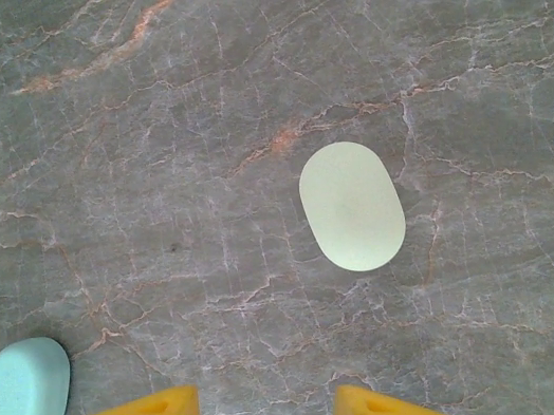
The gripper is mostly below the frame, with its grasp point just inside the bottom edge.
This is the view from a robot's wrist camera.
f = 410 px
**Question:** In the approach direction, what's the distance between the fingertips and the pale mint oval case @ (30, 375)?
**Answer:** 10.5 centimeters

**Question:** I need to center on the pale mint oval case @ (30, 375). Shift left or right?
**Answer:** left

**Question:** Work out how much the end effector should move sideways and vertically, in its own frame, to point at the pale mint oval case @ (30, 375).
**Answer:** 13.1 centimeters left, then 8.9 centimeters down

